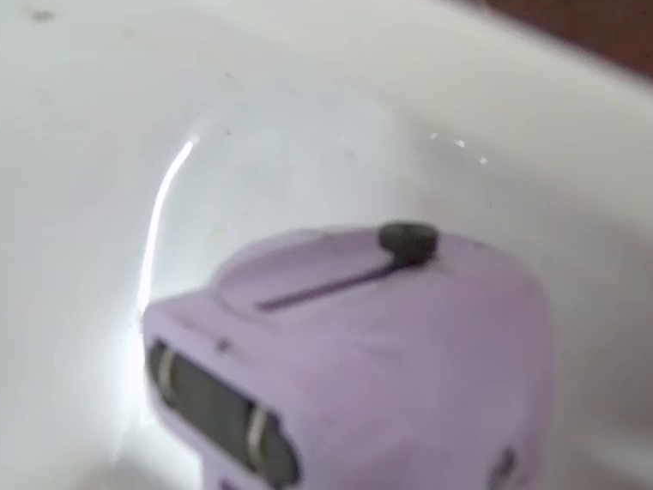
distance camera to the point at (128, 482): 0.153 m
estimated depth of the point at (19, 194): 0.099 m
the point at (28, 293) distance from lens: 0.112 m
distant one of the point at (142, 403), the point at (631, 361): The point at (142, 403)
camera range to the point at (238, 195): 0.119 m
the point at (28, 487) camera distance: 0.132 m
